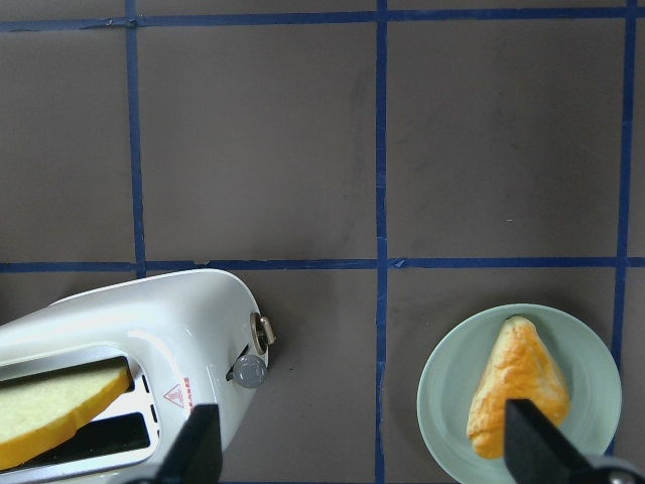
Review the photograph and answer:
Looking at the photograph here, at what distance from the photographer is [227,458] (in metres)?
0.500

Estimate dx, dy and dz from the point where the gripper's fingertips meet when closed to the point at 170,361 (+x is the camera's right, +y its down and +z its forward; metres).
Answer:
(-0.116, 0.023, 0.158)

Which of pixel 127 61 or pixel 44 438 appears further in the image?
pixel 127 61

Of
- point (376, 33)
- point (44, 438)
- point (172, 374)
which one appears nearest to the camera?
point (44, 438)

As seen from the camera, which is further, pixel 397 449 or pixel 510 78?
pixel 397 449

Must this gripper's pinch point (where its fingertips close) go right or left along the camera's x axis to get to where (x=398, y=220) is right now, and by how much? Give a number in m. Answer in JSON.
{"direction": "right", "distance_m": 0.062}

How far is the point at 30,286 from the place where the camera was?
0.485 meters

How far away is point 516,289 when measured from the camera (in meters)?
0.472

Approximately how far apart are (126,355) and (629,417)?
490 mm

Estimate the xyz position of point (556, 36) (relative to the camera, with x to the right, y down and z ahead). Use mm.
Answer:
(221, -196, 445)

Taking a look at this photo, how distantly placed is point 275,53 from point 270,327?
262 mm

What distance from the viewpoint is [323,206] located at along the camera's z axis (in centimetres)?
46.9

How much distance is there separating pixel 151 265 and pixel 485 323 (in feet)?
1.119

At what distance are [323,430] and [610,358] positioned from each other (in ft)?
0.970

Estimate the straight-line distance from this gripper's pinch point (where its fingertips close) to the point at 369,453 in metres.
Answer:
0.374

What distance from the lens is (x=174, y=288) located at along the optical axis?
378 mm

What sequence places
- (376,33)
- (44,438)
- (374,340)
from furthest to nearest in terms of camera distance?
(374,340) → (376,33) → (44,438)

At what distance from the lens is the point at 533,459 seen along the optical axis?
12.5 cm

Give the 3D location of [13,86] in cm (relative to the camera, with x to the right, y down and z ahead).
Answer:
(-31.0, -15.5, 46.3)

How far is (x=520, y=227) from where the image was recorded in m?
0.465

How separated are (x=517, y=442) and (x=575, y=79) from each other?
0.422 m

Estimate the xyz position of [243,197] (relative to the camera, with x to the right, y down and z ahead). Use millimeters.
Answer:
(-81, -45, 470)

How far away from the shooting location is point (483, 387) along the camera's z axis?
456mm

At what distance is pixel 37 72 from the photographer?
461 mm

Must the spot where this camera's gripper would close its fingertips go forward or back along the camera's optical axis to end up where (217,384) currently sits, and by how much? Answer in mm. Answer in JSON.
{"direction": "forward", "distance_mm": 166}

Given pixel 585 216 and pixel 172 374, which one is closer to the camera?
pixel 172 374

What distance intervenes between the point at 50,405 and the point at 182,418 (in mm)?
82
